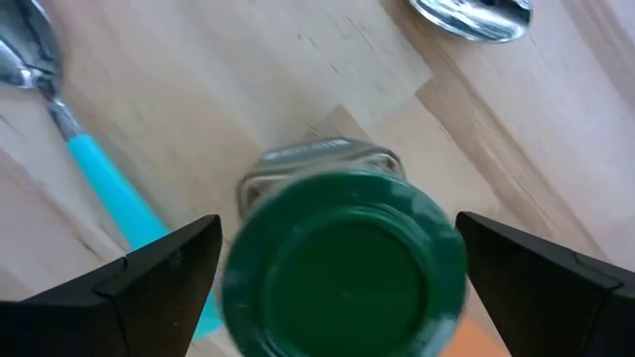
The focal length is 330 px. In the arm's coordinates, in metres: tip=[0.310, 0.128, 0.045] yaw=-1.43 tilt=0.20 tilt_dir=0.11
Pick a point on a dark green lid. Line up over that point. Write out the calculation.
Dark green lid: at (345, 263)
Going straight down, the gripper lands at: (347, 231)
Error right in the image ≈ -0.006 m
Error up in the image ≈ 0.011 m (measured parallel to the ground, though from here the point appears below the landing spot)
Image right, in the arm's axes = (cos(yaw), sin(yaw)) = (cos(-1.43), sin(-1.43)) = (0.140, -0.990)
Image up, in the arm's axes = (-sin(yaw), cos(yaw)) = (0.990, 0.140)
Move = error right · image right + error up · image up = -0.006 · (0.140, -0.990) + 0.011 · (0.990, 0.140) = (0.010, 0.007) m
Goal = tip + move = (0.310, 0.128) + (0.010, 0.007) = (0.320, 0.135) m
Distance to move = √(0.010² + 0.007²) = 0.012 m
Lined up before moving (within 0.02 m)? 0.012 < 0.02, so yes
